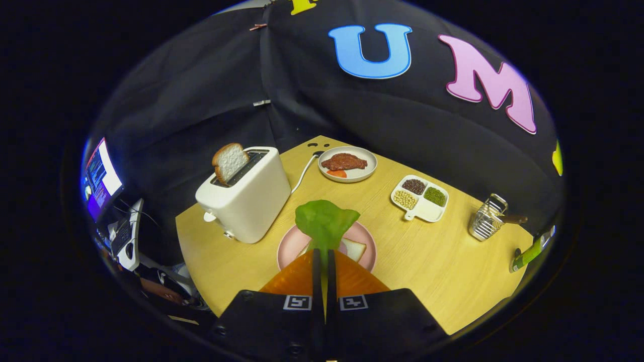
> Which sits in front relative to the camera, the spot at [204, 160] or the spot at [220, 203]?
the spot at [220, 203]
> Work out whether the spot at [229, 86] or the spot at [413, 180] is the more distant one.
the spot at [229, 86]
> Distance of the spot at [251, 89] from the lens in cm?
68.4 cm
> How far off is the spot at [448, 269] from whoever took this picture in cm?
23.0 cm
> What distance separates the spot at [367, 210] from the camera in cm?
39.9 cm
